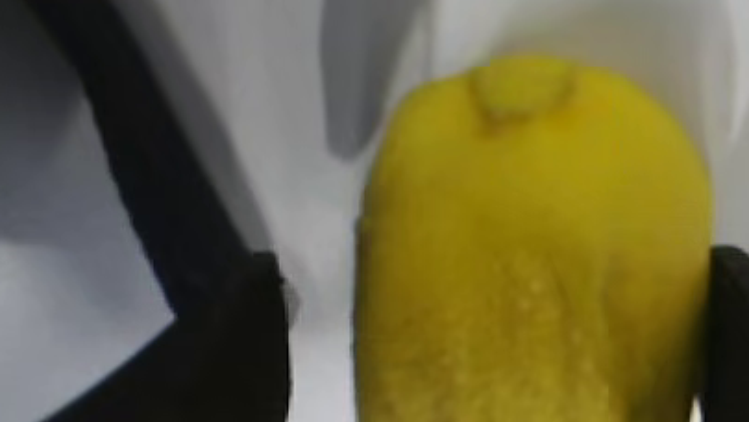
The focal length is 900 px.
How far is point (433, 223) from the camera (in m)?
0.10
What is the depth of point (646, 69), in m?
0.12
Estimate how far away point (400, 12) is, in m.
0.13
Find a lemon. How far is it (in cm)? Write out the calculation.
Pixel: (537, 221)
Endpoints: (356, 311), (699, 339)
Span in the image = √((699 − 356)² + (339 − 311)²) = 344 px
Real span ≈ 4.1 cm
Depth = focal length × real span ÷ span in the image = 900 × 4.1 ÷ 344 = 10.7 cm
